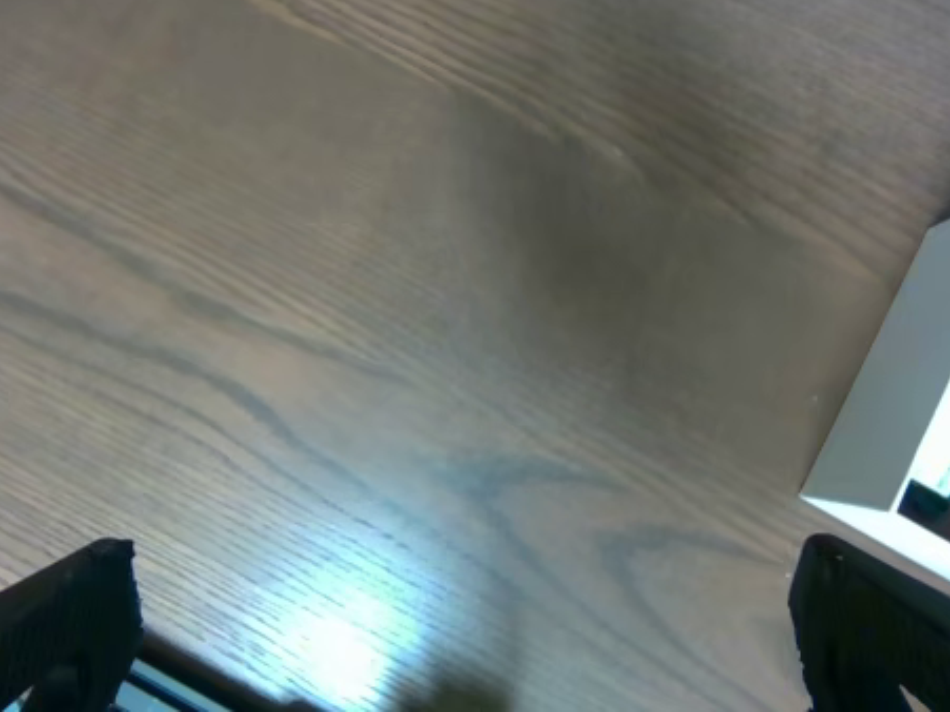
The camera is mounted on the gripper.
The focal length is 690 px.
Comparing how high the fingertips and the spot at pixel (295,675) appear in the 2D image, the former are higher.
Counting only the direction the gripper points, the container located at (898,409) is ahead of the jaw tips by 23 cm.
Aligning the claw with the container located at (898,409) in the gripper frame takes 23 cm to the right and 12 cm down.
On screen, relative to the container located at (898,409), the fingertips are lower.
